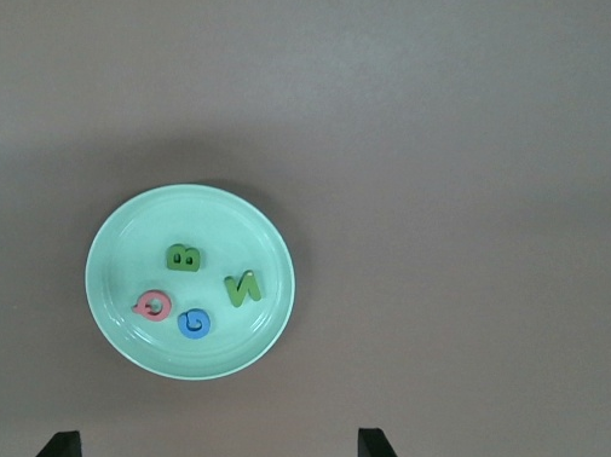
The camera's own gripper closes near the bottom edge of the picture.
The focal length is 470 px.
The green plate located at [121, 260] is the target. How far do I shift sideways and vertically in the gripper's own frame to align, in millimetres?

113mm left, 32mm up.

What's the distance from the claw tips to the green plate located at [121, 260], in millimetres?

~323mm.

